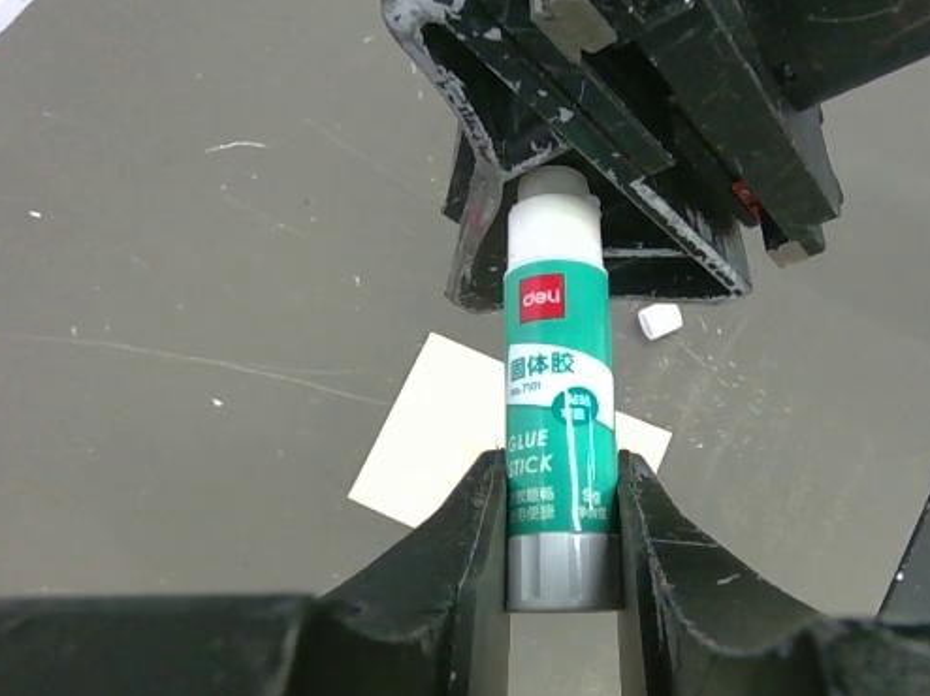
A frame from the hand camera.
Prompt: Edge to edge, how wide is the green-and-white glue stick? I need it in cm. Answer in a sentence.
Response: To grasp the green-and-white glue stick, the gripper must open about 1.9 centimetres.

Prompt: Tell me how far into the scene the green-and-white glue stick sits, measured from the camera. I need it in cm. Answer in a sentence.
Response: The scene depth at the green-and-white glue stick is 12.5 centimetres.

Prompt: Where along the depth axis is the small white cap seen at (657,318), counting from the camera? I need it in cm. Answer in a sentence.
Response: The small white cap seen at (657,318) is at a depth of 45.6 centimetres.

Prompt: The green-and-white glue stick, length end to end? I need it in cm. Answer in a sentence.
Response: Tip to tip, the green-and-white glue stick measures about 8.2 centimetres.

